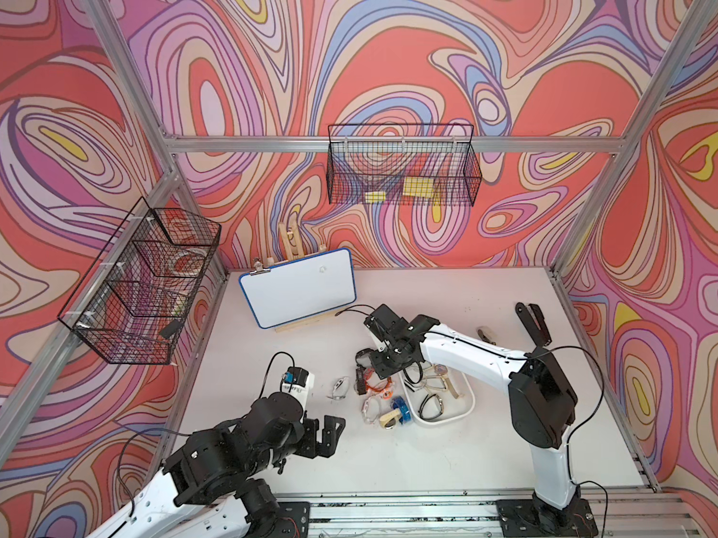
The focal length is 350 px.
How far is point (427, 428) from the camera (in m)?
0.878
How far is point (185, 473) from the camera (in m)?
0.451
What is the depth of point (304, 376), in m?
0.621
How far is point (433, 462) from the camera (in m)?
0.828
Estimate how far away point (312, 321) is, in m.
1.055
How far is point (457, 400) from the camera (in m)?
0.914
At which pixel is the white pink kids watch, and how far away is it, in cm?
(369, 408), 90.5 cm
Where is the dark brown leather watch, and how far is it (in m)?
(360, 381), 0.906 m
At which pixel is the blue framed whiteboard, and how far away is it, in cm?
(297, 289), 91.2 cm
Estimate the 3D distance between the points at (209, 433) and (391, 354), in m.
0.378
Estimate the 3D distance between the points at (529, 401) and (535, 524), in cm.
42.6
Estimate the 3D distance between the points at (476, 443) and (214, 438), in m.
0.619
